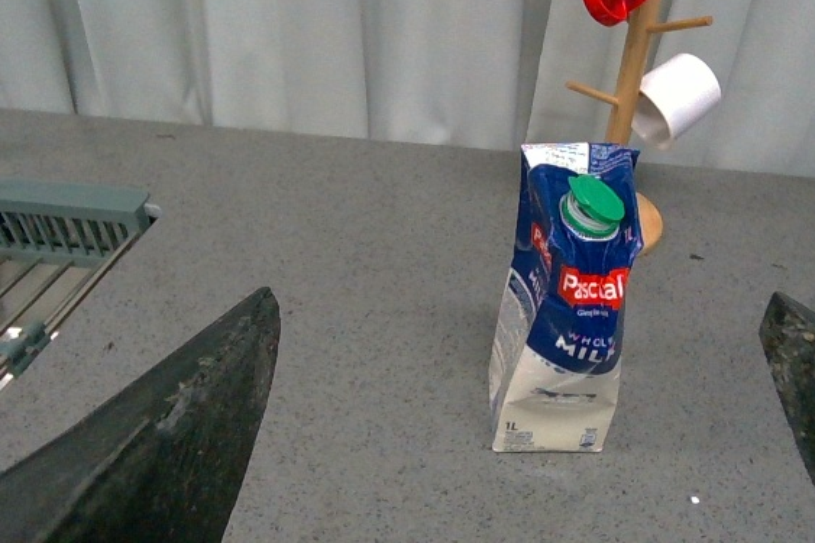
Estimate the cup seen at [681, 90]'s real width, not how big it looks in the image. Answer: about 8.8 cm
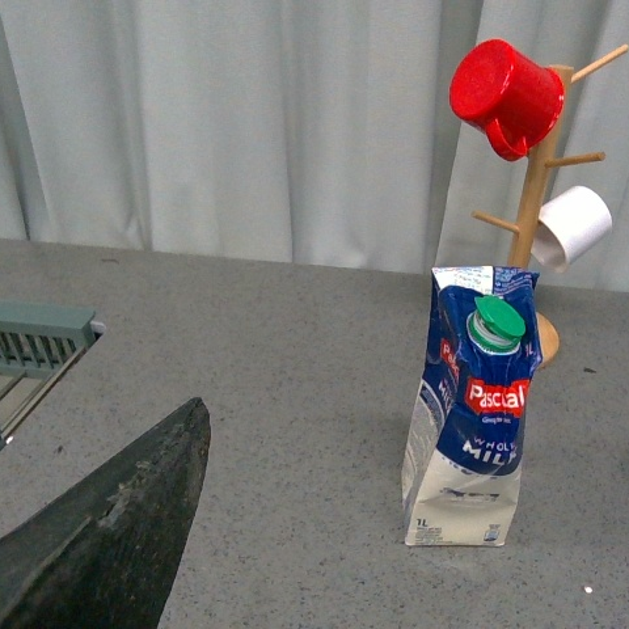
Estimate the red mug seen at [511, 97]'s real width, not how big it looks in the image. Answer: about 6.5 cm
